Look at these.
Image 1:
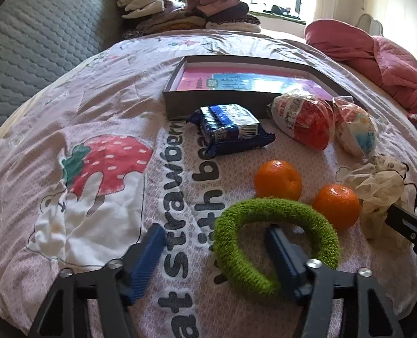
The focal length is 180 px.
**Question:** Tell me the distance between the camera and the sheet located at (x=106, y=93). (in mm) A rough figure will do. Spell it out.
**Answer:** two hundred eighty millimetres

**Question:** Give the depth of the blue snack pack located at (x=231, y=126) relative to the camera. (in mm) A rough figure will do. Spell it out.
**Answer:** one hundred fifty-six millimetres

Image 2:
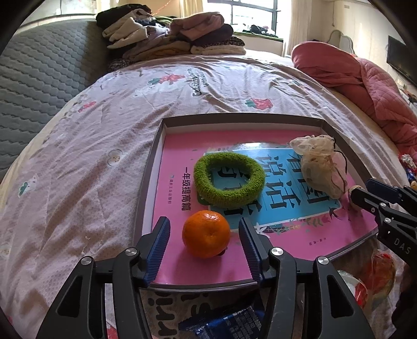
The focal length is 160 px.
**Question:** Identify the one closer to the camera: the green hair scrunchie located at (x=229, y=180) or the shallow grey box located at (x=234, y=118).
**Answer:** the green hair scrunchie

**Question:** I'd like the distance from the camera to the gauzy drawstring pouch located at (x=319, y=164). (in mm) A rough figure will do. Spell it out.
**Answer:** one hundred fifty-four millimetres

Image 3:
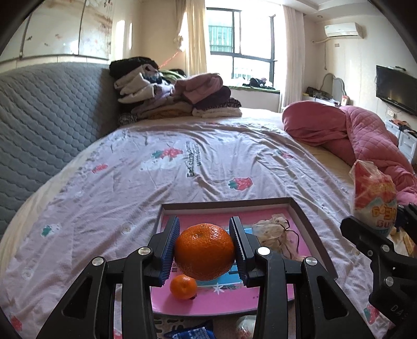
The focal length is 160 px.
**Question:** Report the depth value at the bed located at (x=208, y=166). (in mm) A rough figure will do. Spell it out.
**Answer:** five hundred six millimetres

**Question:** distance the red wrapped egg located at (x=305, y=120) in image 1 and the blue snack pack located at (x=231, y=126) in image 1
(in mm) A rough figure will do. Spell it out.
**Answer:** seventy-two millimetres

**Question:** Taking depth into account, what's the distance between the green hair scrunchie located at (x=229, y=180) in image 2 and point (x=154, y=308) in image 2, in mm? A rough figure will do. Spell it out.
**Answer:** one hundred fifty-six millimetres

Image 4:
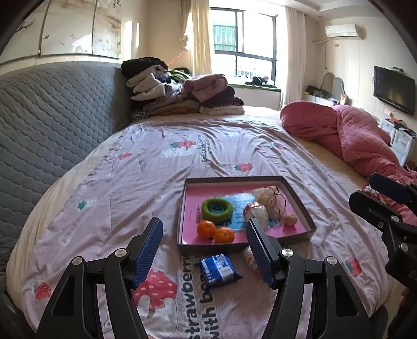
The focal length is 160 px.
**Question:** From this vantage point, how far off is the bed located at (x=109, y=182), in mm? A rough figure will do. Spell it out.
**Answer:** four hundred seventy-one millimetres

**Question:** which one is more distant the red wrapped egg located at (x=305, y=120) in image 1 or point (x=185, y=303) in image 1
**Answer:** the red wrapped egg located at (x=305, y=120) in image 1

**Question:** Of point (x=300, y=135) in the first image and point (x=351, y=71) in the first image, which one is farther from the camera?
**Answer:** point (x=351, y=71) in the first image

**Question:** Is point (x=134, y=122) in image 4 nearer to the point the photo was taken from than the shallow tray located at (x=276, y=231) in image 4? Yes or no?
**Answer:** no

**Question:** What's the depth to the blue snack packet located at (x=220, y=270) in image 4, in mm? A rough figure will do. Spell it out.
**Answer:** two hundred thirty-eight millimetres

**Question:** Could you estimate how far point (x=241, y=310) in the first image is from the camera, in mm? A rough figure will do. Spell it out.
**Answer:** eighty-four millimetres

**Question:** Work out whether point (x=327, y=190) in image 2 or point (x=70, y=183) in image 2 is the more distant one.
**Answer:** point (x=70, y=183) in image 2

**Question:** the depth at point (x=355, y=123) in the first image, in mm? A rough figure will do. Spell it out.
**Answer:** one hundred forty-seven millimetres

